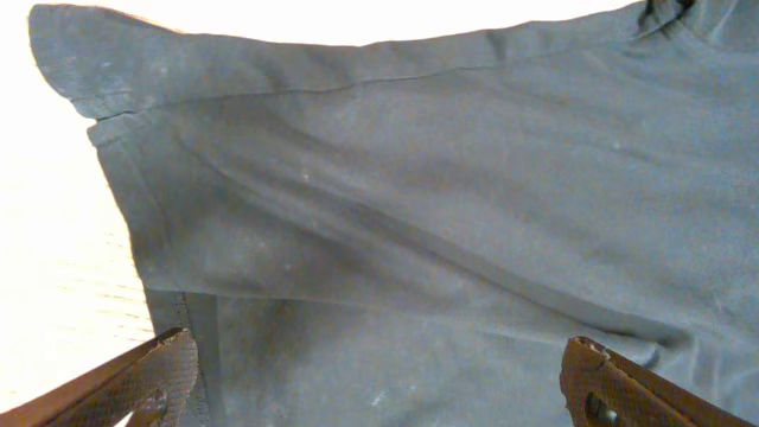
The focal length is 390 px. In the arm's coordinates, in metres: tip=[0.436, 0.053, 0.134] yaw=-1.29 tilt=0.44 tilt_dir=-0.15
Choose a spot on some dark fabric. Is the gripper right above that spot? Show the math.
Dark fabric: at (420, 206)
Where the gripper would land: (334, 257)
Offset right in the picture ≈ 0.053 m
Offset up in the picture ≈ 0.031 m
Picture right, in the arm's axes = (cos(yaw), sin(yaw)) = (cos(-1.29), sin(-1.29)) = (0.277, -0.961)
Picture up, in the arm's axes = (-sin(yaw), cos(yaw)) = (0.961, 0.277)
Move = offset right × picture right + offset up × picture up = 0.053 × (0.277, -0.961) + 0.031 × (0.961, 0.277) = (0.044, -0.042) m
Goal = tip + move = (0.436, 0.053) + (0.044, -0.042) = (0.480, 0.011) m
Length of the move = √(0.044² + (-0.042)²) = 0.061 m
Lined up (within 0.02 m)? 0.061 ≥ 0.02, so no
